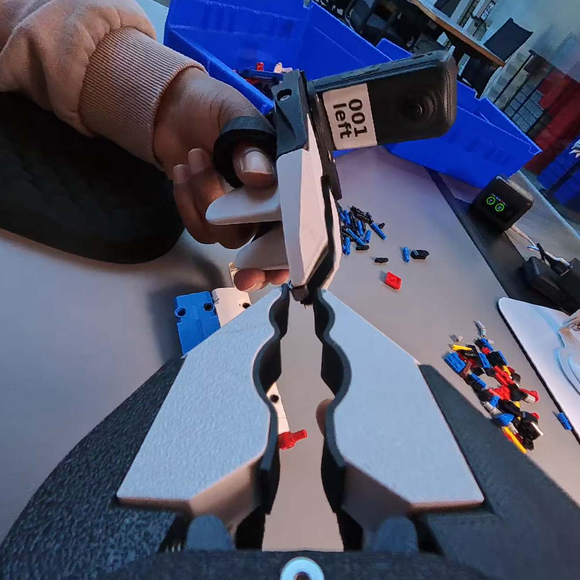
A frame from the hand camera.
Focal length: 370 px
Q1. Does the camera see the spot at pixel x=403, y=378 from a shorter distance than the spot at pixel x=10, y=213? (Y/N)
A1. Y

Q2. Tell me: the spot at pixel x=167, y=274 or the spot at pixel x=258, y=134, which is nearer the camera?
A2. Closer: the spot at pixel x=258, y=134

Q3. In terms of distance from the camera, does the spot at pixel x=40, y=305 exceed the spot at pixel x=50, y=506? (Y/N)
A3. Y

